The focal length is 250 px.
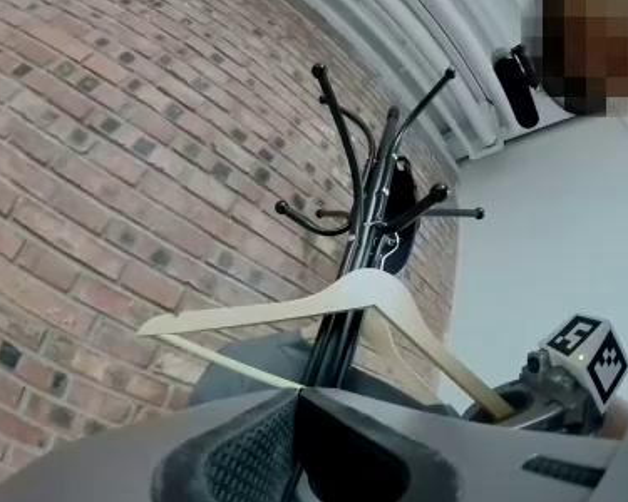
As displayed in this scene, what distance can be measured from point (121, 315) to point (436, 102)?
152.1 centimetres

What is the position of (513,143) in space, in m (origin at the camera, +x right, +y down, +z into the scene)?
(1.277, -0.701, 1.348)

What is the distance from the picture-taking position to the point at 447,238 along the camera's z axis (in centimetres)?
122.9

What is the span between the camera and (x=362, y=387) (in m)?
0.296

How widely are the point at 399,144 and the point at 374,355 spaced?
60.3cm

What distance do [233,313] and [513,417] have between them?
1.023 ft

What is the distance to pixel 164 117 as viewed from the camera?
1.564 feet

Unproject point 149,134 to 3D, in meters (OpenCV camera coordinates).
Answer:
(-0.343, -0.253, 0.452)

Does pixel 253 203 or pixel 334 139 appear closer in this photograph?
pixel 253 203

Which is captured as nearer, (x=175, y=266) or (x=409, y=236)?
(x=175, y=266)

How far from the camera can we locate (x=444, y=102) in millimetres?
1150

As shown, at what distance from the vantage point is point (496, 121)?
129.9cm

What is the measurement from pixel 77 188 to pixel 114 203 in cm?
7.8

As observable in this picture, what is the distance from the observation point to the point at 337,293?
26.1 centimetres

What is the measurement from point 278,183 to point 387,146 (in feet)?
0.952

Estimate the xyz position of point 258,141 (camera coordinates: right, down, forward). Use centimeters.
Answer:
(-14.0, -28.6, 62.1)

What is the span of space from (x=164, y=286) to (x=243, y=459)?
45.3 cm

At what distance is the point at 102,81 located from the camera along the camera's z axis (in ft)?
1.292

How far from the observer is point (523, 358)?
823mm

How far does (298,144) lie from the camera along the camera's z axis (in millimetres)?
704

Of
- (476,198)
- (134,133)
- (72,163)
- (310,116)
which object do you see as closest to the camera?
(72,163)

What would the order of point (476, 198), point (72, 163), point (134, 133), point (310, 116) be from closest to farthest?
point (72, 163) < point (134, 133) < point (310, 116) < point (476, 198)
